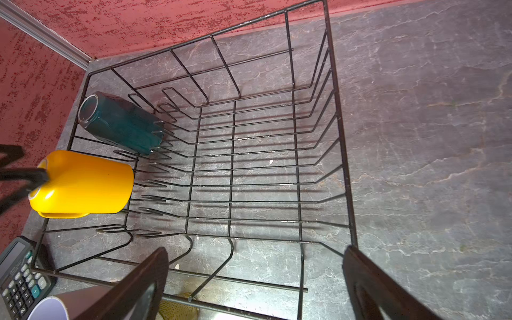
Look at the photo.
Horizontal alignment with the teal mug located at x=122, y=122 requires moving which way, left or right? left
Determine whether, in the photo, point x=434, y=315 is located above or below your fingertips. below
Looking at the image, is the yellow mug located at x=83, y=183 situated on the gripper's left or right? left
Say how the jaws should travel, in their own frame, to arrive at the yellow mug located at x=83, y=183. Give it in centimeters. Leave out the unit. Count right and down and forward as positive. -23.7, 5.4, 14.2
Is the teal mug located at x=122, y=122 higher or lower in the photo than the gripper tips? higher
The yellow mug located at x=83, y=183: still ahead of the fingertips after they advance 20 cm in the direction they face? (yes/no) no
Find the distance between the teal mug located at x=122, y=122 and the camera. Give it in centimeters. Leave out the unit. 29.9
